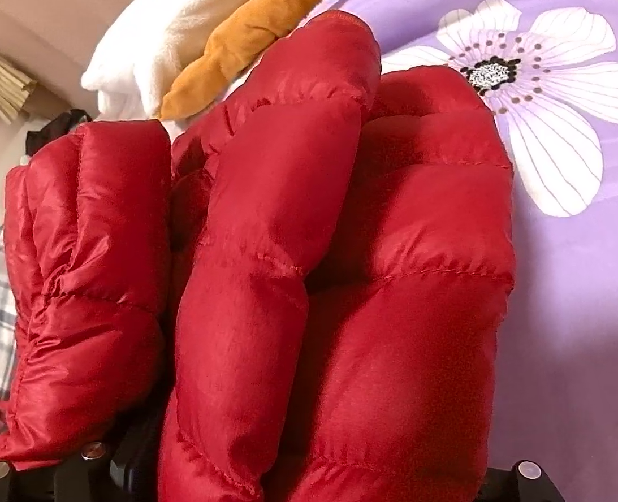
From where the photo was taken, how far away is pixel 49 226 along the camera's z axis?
8.5 cm

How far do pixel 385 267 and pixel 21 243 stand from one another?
0.117 m

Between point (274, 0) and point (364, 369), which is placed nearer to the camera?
point (364, 369)

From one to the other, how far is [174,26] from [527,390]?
0.467m

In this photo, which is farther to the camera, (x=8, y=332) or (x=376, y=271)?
(x=8, y=332)

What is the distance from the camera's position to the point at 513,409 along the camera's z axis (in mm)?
101

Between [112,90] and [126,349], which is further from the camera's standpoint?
[112,90]

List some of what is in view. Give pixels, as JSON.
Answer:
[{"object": "jacket", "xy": [325, 302]}]

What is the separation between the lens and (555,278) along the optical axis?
0.115 m

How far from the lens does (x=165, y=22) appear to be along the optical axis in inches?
13.19

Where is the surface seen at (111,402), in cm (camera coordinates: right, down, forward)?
(-5.1, 3.9, 7.4)

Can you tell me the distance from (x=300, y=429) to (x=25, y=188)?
0.122m

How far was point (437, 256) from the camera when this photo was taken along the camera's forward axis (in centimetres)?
6.7

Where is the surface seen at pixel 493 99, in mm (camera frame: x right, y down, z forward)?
(118, -98, 184)

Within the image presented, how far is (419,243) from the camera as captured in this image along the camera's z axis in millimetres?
69

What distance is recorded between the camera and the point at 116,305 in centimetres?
8.2

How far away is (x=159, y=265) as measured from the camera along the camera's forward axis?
0.094 meters

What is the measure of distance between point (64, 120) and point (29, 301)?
4.714 ft
